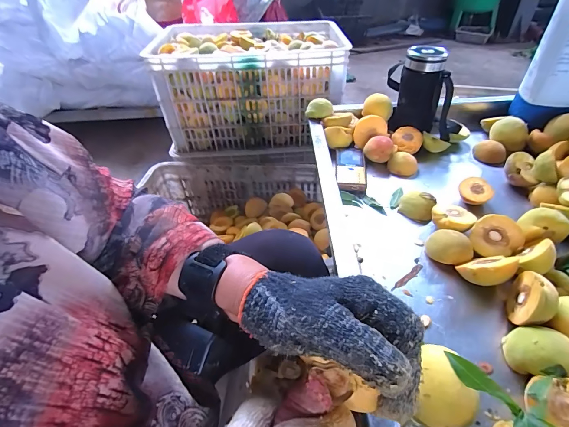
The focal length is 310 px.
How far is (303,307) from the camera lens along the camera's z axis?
195mm

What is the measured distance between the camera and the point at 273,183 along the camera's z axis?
3.050 ft

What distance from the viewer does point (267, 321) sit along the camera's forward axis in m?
0.207

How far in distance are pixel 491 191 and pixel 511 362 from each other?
296 millimetres

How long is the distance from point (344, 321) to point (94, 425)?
0.181m

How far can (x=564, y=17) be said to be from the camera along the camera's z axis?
0.526 meters

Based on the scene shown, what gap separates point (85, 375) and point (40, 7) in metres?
1.611

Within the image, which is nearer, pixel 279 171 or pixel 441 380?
pixel 441 380

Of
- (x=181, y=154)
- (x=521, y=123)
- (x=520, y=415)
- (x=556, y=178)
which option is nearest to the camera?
(x=520, y=415)

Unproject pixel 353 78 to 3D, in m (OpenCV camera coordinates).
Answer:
(0.462, -0.886, 2.052)

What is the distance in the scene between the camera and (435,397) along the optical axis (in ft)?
0.901

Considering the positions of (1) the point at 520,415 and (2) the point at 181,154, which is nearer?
(1) the point at 520,415

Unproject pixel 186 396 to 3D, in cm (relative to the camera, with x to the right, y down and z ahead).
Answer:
(-10.4, 19.8, 34.3)

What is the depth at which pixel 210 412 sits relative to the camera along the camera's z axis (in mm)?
358

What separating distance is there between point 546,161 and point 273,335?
556mm

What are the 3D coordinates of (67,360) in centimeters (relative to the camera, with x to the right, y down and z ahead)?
(-13.1, 8.9, 19.7)

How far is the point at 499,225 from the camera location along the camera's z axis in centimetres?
41.5

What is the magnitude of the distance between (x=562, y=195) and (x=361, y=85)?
5.805 ft

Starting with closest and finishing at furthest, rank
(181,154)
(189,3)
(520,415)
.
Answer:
(520,415)
(181,154)
(189,3)

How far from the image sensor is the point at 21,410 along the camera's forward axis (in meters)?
0.175

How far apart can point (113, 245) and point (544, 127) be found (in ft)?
2.508

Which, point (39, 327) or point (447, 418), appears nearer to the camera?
point (39, 327)

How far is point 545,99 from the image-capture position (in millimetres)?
600
